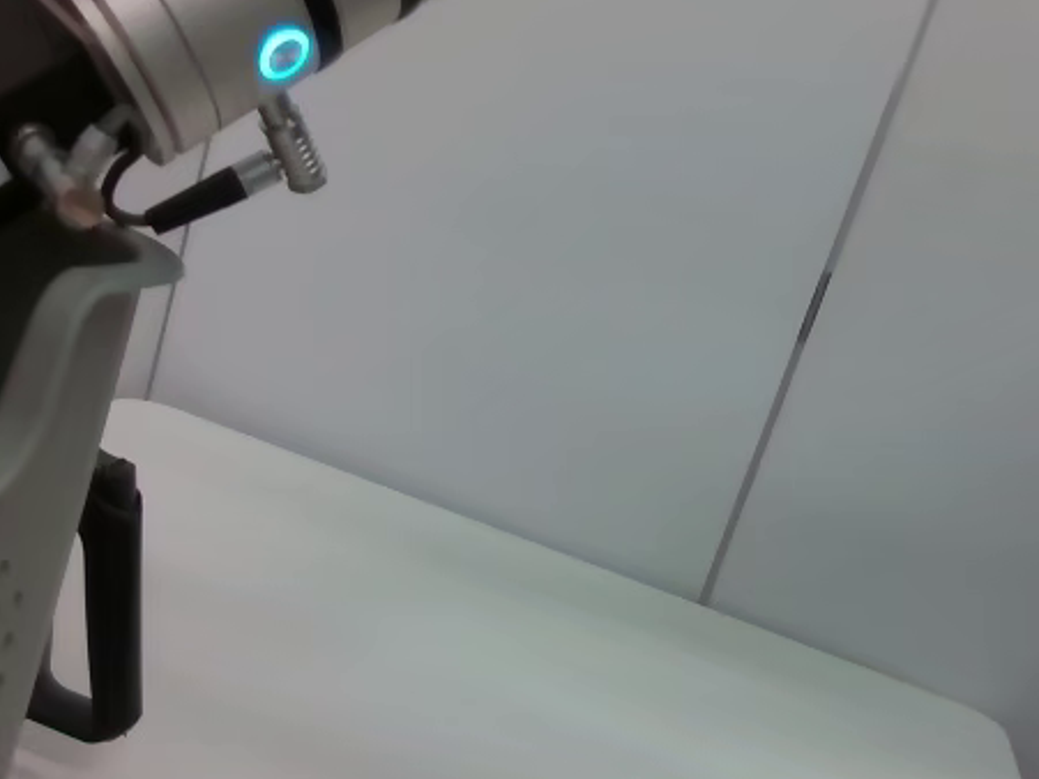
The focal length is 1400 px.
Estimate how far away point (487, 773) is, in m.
0.559
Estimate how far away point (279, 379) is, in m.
0.893
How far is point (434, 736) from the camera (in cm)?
57.4
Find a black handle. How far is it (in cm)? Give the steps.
Location: (93, 720)
Edge pixels: (77, 738), (142, 503)
Span in the image = sqrt((142 - 77)^2 + (738 - 503)^2) = 244 px
Actual span ≈ 7.9 cm
Depth = focal length * actual span / span in the image = 1400 * 7.9 / 244 = 45.3 cm
